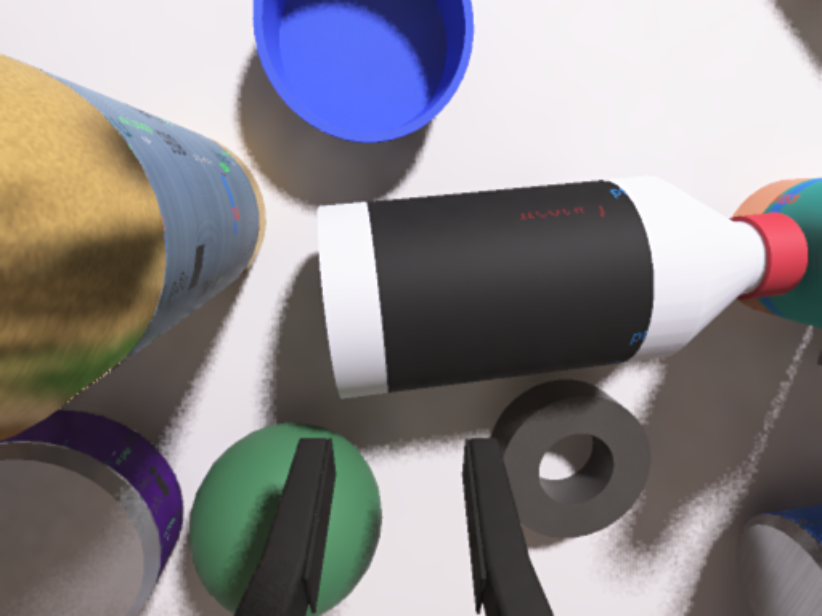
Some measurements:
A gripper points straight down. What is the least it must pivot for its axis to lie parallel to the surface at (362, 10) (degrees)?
90
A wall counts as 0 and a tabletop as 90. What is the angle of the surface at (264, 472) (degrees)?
29
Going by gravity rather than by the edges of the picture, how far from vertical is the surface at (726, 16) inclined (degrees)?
90
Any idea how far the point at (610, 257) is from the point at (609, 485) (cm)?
11.4
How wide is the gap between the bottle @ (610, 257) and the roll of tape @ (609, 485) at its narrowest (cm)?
2.1
